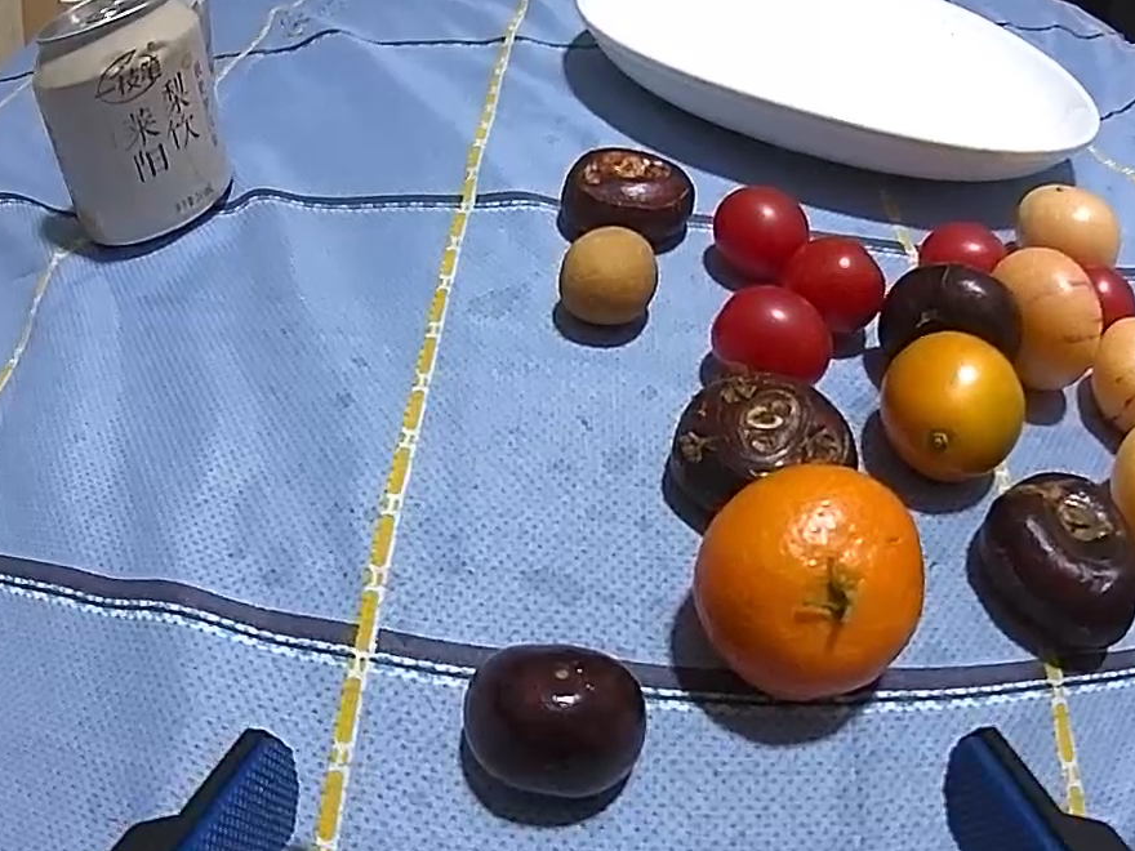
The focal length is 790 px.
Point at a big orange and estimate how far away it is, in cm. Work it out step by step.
Location: (809, 578)
Opposite edges: (809, 463), (809, 702)
Span in pixels = 702 - 463 = 239 px
Real span ≈ 4.5 cm
Depth = focal length · real span / span in pixels = 790 · 4.5 / 239 = 14.9 cm
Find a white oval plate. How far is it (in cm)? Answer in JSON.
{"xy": [836, 54], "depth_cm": 36.2}
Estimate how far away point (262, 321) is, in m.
0.223
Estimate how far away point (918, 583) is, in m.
0.144
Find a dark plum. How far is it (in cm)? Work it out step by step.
Location: (553, 721)
Opposite edges: (463, 723), (645, 723)
Span in pixels = 645 - 463 = 182 px
Real span ≈ 3.2 cm
Depth = focal length · real span / span in pixels = 790 · 3.2 / 182 = 13.9 cm
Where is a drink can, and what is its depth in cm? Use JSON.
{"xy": [134, 114], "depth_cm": 20.5}
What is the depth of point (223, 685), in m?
0.155
